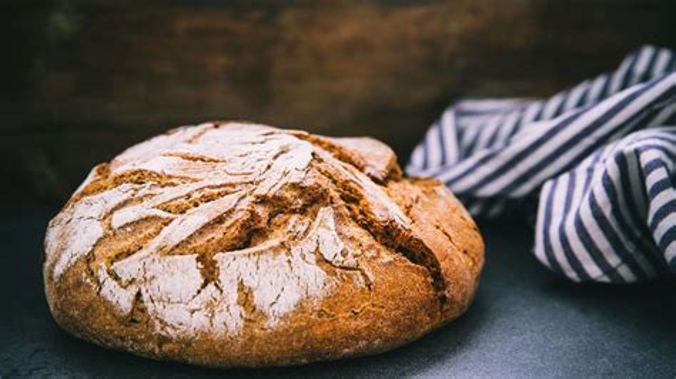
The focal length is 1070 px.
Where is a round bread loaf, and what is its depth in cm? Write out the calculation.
Location: (258, 251)
Opposite edges: (49, 251), (481, 247)
Size in pixels = √((481 − 49)² + (251 − 247)²) = 432 px
True size ≈ 23.5 cm
Distance = focal length × true size / size in pixels = 1070 × 23.5 / 432 = 58.2 cm
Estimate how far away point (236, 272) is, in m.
0.56
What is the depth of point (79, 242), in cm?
59.1
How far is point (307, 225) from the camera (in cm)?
58.5
